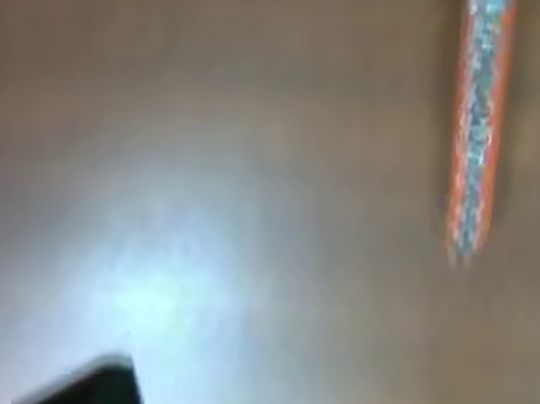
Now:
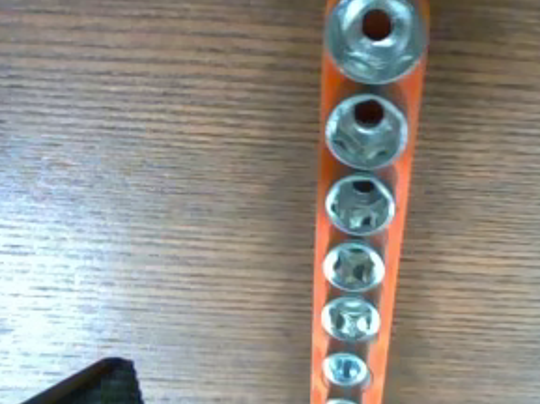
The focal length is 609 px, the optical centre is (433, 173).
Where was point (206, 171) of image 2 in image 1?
[402, 81]
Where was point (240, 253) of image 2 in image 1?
[415, 124]
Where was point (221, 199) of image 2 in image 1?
[408, 95]
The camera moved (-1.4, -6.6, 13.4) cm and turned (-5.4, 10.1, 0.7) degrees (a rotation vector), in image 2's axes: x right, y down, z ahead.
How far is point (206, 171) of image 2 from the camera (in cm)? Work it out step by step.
Same point in image 1: (402, 81)
Lens distortion: small
Corrected for the turn = (402, 81) rotated by (5.4, -10.1, -0.7) degrees = (289, 19)
Shift in y = 19 - 171 = -152 px
Pixels from centre = 19 - 173 = -154 px
Depth = (focal length · move down - pixels from centre · move ahead) / shift = (609 · (-6.6) - (-154) · 13.4) / (-152) = (-4019.4 - (-2063.6)) / (-152) = -1955.8 / (-152) = 12.9 cm
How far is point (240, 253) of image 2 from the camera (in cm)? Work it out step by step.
Same point in image 1: (415, 124)
Lens distortion: small
Corrected for the turn = (415, 124) rotated by (5.4, -10.1, -0.7) degrees = (304, 65)
Shift in y = 65 - 253 = -188 px
Pixels from centre = 65 - 173 = -108 px
Depth = (focal length · move down - pixels from centre · move ahead) / shift = (609 · (-6.6) - (-108) · 13.4) / (-188) = (-4019.4 - (-1447.2)) / (-188) = -2572.2 / (-188) = 13.7 cm
